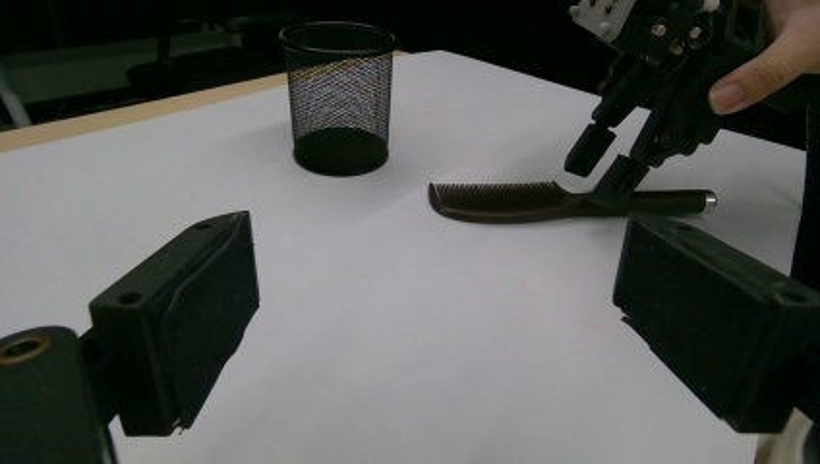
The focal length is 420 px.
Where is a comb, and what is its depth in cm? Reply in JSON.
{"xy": [494, 203], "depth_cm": 31.5}
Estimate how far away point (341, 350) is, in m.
0.210
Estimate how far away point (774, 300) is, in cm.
6.4
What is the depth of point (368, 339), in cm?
21.7
